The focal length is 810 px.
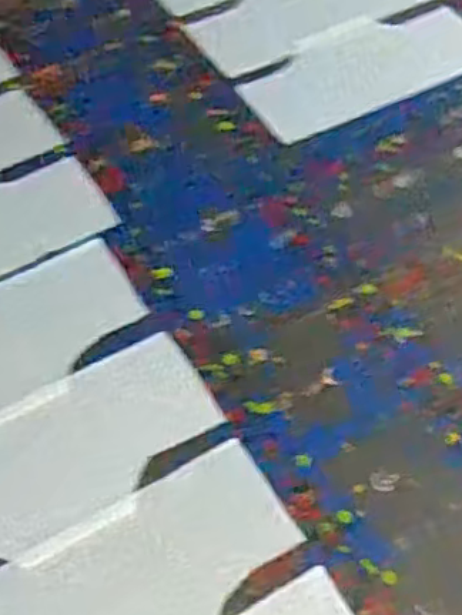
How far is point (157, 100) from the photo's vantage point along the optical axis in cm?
89.3

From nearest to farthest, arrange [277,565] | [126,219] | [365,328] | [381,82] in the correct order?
[277,565] < [365,328] < [126,219] < [381,82]

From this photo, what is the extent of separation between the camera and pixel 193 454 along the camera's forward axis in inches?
25.16

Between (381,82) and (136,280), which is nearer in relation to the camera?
(136,280)

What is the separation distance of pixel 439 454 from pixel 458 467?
18 mm

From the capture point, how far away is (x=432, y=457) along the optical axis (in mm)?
631

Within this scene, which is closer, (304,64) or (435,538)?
(435,538)

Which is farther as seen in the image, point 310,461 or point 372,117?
point 372,117

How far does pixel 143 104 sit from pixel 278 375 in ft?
1.20

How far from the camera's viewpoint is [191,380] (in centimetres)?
67.4

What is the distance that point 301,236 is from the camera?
0.78 meters

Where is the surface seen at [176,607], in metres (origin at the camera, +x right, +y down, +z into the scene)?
(-0.040, 0.217, 0.569)

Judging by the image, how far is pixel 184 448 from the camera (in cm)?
64.2

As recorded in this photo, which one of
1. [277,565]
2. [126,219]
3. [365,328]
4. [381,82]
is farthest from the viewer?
[381,82]

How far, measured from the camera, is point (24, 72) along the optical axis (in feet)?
3.04

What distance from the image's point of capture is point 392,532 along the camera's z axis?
59.6 centimetres

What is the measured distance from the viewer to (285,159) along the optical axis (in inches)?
32.68

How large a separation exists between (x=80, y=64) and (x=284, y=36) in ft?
0.75

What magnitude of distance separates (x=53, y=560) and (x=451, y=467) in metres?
0.32

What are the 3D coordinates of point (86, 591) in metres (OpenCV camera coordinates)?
(-0.106, 0.207, 0.575)

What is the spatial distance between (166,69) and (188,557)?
1.810ft

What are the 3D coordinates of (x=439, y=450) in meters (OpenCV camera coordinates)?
(0.168, 0.114, 0.634)

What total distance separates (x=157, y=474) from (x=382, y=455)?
0.592ft
